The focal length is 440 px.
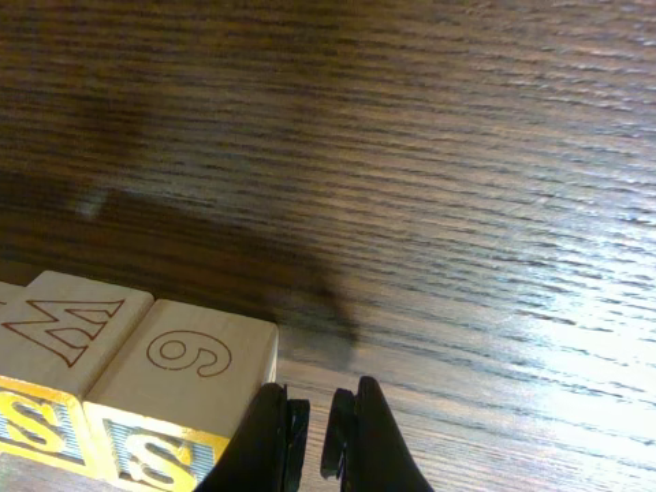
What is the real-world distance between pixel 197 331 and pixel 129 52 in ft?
0.184

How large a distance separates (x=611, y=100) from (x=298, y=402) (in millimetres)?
72

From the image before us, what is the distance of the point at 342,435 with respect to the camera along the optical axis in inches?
3.18

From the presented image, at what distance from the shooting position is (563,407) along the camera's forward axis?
0.328 ft

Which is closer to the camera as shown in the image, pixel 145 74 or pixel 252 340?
pixel 145 74

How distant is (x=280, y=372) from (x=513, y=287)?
0.056 metres

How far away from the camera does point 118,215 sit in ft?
0.296

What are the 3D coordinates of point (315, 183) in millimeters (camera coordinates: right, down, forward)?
(-2, -11, 80)

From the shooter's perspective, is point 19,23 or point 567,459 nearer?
point 19,23

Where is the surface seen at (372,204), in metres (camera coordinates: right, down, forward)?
(0.008, -0.007, 0.080)

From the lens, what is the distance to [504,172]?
2.92 inches

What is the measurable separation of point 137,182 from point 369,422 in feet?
0.204

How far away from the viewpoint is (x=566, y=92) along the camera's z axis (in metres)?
0.067

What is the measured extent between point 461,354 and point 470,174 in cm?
4.1

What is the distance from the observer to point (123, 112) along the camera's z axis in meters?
0.078

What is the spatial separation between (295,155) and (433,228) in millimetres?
28

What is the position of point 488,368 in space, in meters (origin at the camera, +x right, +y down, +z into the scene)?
(0.034, 0.026, 0.097)

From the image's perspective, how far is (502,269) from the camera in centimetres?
8.4

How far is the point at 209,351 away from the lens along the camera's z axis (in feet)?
0.295

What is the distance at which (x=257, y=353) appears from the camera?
0.092 metres

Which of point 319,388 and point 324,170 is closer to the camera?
point 324,170
